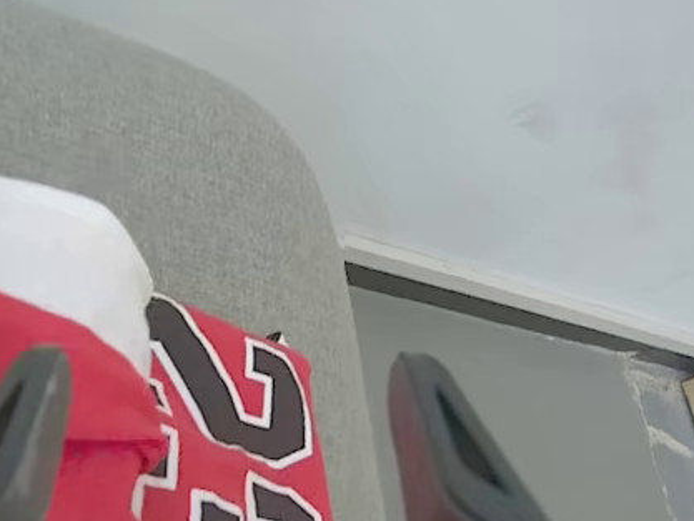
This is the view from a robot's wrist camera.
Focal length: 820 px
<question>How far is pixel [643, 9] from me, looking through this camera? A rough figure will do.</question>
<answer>~50 cm</answer>
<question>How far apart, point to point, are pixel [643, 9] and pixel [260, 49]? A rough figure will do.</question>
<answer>~22 cm</answer>
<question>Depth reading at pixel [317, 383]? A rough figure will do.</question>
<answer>~27 cm</answer>
